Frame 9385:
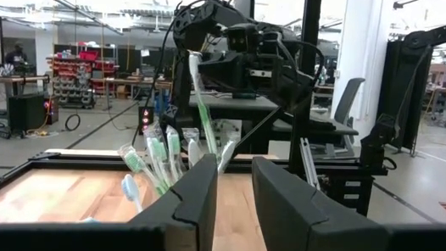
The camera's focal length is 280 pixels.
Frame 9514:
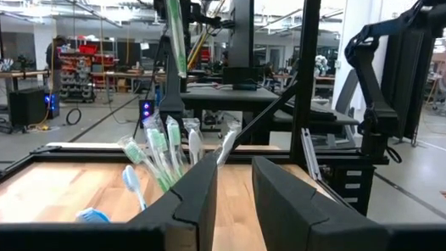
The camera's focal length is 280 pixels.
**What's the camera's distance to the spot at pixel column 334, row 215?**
0.06 meters

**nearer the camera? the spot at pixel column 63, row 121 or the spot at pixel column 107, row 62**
the spot at pixel column 63, row 121

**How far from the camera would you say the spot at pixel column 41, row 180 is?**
0.50 meters

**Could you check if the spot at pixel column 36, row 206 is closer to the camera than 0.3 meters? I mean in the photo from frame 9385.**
no

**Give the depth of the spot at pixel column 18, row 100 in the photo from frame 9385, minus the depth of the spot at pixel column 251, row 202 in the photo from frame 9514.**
2.71 meters

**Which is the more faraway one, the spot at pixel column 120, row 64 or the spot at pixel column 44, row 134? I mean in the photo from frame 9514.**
the spot at pixel column 120, row 64

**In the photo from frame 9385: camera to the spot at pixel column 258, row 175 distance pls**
0.10 meters

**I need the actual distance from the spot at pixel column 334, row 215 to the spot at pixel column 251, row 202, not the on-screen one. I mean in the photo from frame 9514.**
0.41 meters

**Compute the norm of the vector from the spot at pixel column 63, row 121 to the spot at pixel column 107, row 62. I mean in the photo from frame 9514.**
1.29 meters

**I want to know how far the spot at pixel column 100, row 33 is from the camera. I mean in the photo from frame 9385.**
4.49 meters

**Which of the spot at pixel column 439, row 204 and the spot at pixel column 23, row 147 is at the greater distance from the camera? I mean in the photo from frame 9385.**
the spot at pixel column 23, row 147

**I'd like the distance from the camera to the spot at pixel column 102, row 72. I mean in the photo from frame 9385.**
4.33 meters

